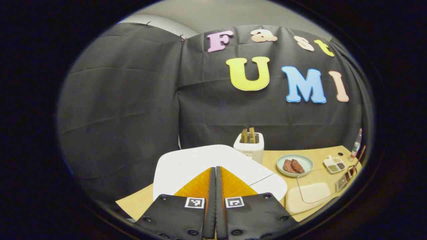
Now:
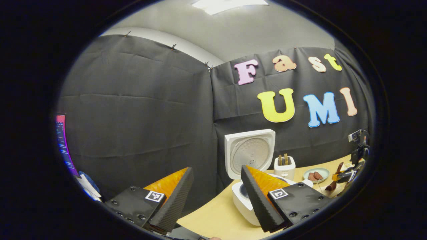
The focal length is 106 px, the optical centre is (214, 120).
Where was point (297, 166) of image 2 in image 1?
[267, 148]
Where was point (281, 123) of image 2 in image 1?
[251, 92]
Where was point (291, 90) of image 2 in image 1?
[266, 59]
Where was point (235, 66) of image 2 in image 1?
[208, 36]
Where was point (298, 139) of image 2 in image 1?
[273, 114]
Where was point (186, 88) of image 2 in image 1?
[150, 55]
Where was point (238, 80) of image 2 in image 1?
[208, 48]
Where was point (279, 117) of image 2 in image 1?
[249, 84]
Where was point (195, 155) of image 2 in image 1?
[152, 127]
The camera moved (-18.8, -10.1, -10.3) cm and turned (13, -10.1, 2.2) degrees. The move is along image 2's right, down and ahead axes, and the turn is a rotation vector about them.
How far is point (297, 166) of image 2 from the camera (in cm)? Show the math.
In image 1: (267, 148)
Lens distortion: too large to triangulate
Depth ≈ 62.7 cm
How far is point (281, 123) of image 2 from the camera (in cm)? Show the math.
In image 1: (251, 92)
Lens distortion: too large to triangulate
Depth ≈ 77.1 cm
